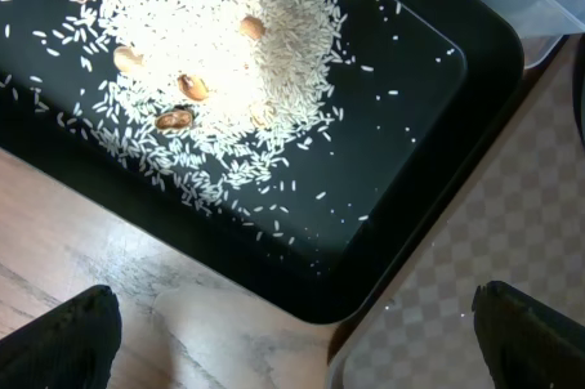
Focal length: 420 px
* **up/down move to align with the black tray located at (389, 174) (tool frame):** Down by 2 in
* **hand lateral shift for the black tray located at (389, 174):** Right by 2 in
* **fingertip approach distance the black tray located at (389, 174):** 6 in
